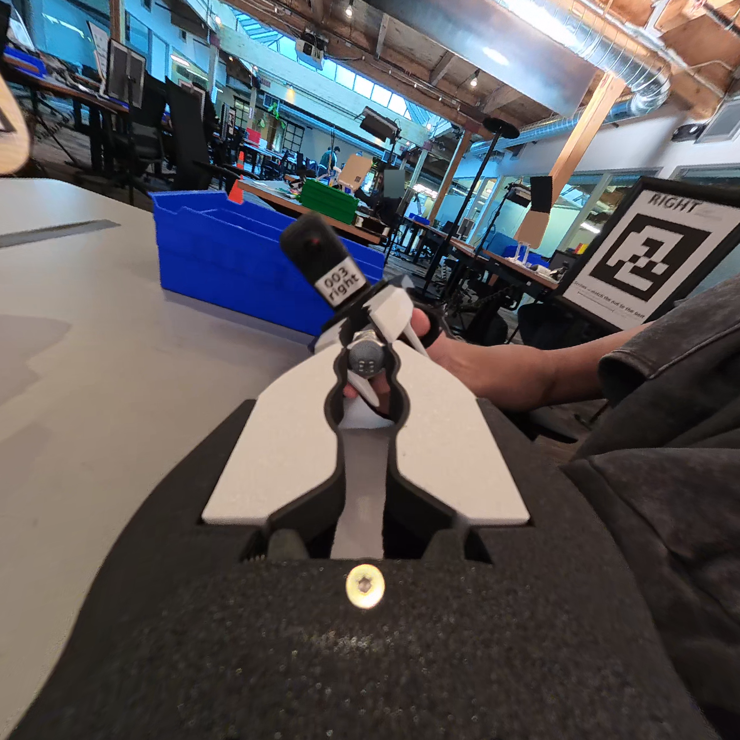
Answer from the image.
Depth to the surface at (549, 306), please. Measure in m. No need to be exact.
2.58 metres
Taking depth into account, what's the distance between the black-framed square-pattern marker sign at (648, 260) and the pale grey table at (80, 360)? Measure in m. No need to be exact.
0.95 metres
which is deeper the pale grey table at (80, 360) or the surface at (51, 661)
the pale grey table at (80, 360)
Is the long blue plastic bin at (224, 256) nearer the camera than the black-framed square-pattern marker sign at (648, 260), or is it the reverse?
the long blue plastic bin
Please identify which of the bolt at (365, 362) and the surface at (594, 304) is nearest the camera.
the bolt at (365, 362)
